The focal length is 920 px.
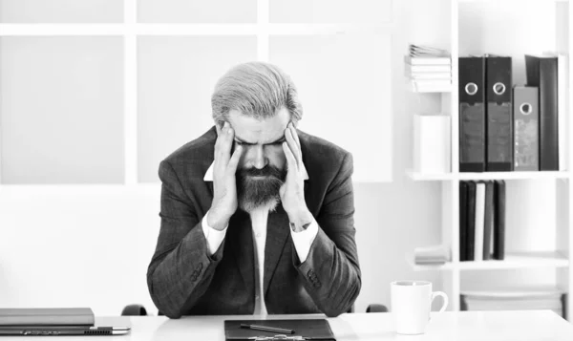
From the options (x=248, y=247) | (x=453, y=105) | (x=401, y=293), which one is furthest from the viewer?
(x=453, y=105)

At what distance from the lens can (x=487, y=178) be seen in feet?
13.6

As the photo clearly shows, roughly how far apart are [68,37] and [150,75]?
0.43 metres

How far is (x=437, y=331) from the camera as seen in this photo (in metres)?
2.26

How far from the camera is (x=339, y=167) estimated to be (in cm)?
282

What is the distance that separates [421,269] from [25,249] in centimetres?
184

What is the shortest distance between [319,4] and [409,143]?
0.79m

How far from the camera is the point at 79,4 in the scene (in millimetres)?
4312

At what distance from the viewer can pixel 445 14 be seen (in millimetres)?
4230

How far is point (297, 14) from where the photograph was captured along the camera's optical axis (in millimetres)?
4383

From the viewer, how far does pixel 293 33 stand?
4.14 m

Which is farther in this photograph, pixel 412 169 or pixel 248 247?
pixel 412 169

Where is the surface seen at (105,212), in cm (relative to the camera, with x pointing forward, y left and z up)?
(430, 85, -20)

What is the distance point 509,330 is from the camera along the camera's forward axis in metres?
2.27

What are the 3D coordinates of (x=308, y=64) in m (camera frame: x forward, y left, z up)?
(4.39, -0.11, 0.50)

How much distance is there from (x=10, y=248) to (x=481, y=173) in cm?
221

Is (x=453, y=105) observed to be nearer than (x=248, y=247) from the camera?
No

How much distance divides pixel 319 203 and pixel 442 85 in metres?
1.47

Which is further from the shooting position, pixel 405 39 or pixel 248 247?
pixel 405 39

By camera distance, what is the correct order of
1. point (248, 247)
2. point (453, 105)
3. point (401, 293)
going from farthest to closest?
point (453, 105) → point (248, 247) → point (401, 293)

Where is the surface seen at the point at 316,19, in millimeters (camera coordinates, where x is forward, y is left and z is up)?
(4387, -143, 719)

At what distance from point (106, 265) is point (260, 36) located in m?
1.29

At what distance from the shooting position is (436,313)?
2.46m
